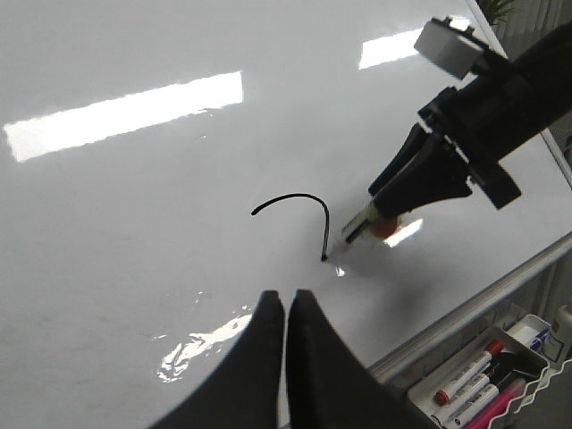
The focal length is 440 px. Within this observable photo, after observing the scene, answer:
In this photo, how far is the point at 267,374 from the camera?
0.074 meters

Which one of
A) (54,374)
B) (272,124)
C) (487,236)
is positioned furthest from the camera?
(487,236)

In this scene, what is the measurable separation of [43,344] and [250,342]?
0.871 ft

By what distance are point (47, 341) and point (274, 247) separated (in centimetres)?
18.1

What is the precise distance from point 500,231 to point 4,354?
0.493 m

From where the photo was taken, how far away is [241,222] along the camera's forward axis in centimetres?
37.8

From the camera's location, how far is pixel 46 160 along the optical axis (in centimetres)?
32.5

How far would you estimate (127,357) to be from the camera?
0.310 meters

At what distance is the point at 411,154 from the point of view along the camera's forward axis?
0.377m

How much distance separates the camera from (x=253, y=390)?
0.070 metres

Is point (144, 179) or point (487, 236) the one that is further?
point (487, 236)

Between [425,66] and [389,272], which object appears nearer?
[389,272]

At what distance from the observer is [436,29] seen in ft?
0.999

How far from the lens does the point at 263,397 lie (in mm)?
68

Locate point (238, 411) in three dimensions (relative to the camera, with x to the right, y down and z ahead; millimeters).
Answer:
(-7, 31, 64)

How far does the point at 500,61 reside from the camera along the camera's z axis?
30.9cm

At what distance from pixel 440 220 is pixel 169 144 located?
29.6 cm

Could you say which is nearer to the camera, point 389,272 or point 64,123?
point 64,123

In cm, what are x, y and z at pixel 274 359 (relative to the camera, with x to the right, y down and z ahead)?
(-0.2, 2.9, 8.0)

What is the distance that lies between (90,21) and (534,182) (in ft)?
1.773

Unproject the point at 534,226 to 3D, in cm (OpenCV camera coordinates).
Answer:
(30.6, 3.7, 54.8)

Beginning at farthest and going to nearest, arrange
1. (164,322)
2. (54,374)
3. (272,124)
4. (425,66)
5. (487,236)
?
(425,66) → (487,236) → (272,124) → (164,322) → (54,374)

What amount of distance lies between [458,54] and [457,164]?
0.270ft
